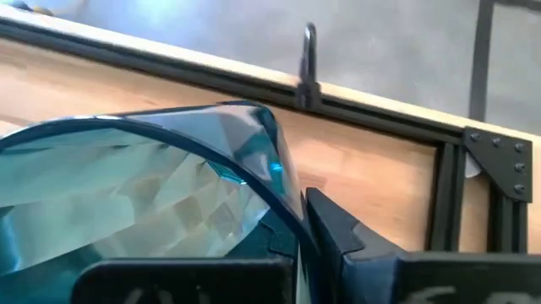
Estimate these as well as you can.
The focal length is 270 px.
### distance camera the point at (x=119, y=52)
31.2 centimeters or so.

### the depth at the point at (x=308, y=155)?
Its depth is about 27.7 centimeters.

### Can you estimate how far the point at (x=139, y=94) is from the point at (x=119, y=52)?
5.4 centimeters

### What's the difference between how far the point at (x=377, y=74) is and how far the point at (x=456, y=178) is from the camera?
Roughly 98.6 centimeters.

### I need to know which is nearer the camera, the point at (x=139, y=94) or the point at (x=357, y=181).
That would be the point at (x=357, y=181).

